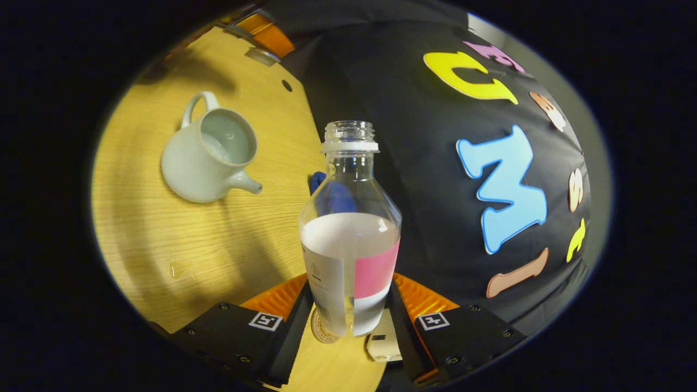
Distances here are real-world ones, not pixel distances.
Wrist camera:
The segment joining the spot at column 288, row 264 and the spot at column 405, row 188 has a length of 33.5 cm.
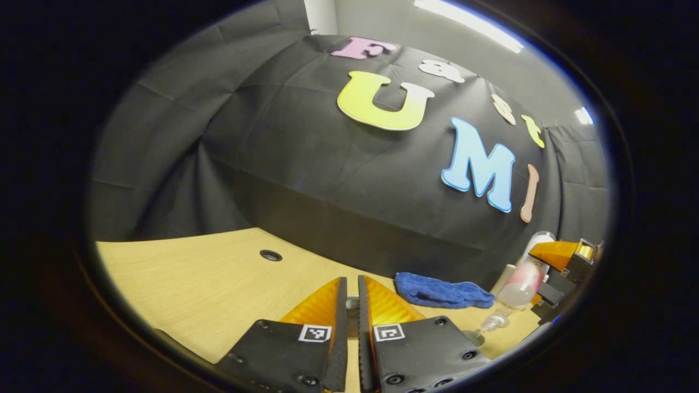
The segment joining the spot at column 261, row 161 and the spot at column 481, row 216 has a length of 80.6 cm.
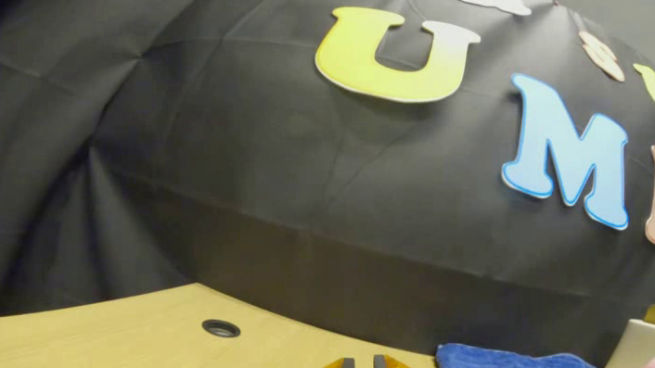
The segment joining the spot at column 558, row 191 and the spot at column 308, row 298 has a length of 55.8 cm.
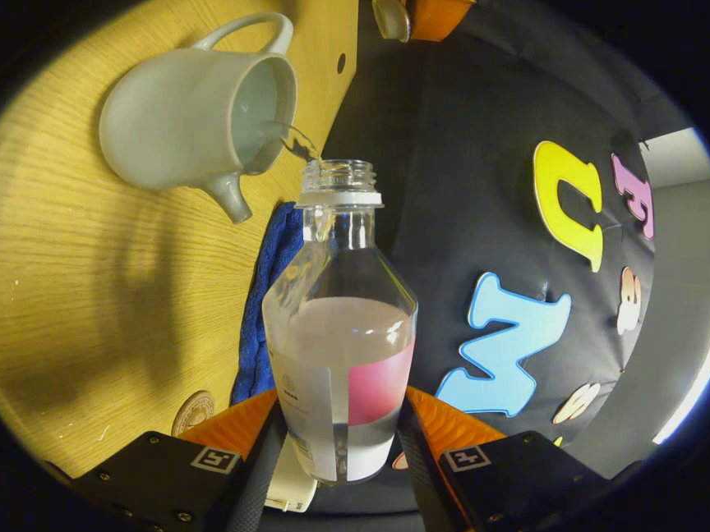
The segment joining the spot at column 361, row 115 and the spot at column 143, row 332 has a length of 55.5 cm.
